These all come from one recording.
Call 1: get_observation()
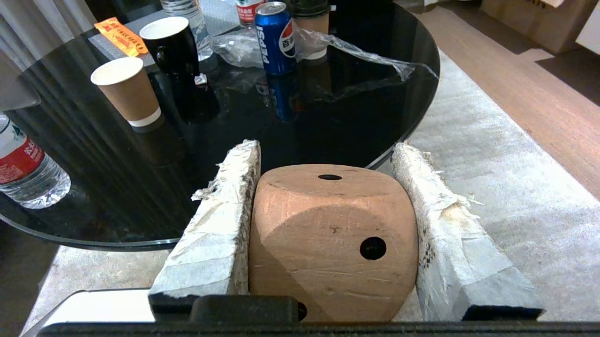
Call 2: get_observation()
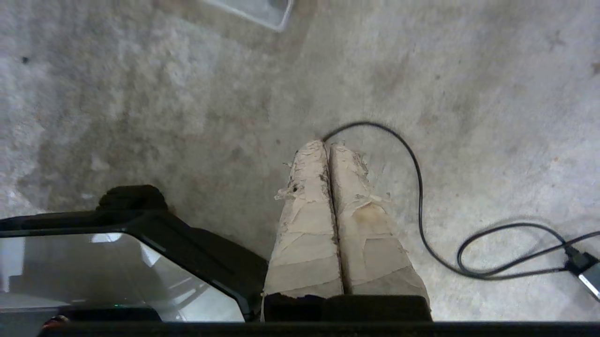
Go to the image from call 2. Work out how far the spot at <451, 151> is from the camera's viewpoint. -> It's 536 mm away.
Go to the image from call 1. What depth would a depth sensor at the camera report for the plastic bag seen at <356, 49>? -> About 536 mm from the camera.
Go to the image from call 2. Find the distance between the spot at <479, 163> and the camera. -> 539 mm.
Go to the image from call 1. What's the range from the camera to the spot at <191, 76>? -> I'd estimate 597 mm.
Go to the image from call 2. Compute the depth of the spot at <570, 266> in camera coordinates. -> Its depth is about 567 mm.
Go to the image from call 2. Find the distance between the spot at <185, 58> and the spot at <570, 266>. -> I get 815 mm.
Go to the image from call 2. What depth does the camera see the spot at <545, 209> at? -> That's 559 mm.
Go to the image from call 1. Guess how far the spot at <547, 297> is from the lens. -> Somewhere near 664 mm.
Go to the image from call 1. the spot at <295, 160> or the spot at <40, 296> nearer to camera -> The spot at <295, 160>.
